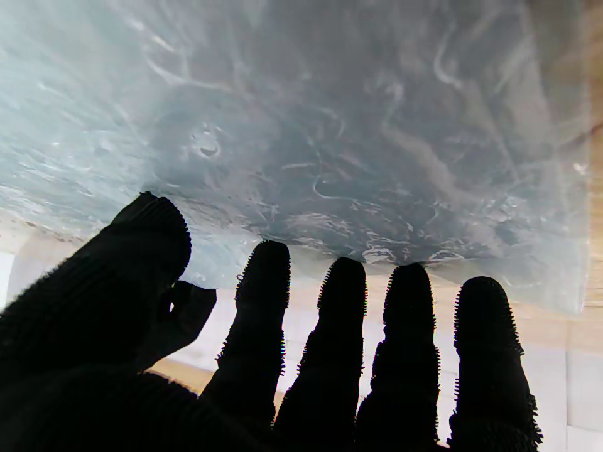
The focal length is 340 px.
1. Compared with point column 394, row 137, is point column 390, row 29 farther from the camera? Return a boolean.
False
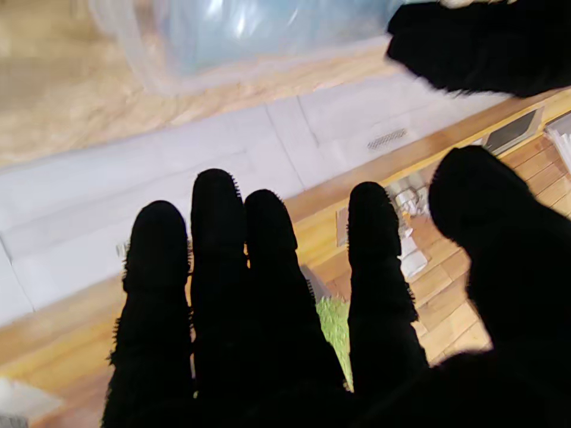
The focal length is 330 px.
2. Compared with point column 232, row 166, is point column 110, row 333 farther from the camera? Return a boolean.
False
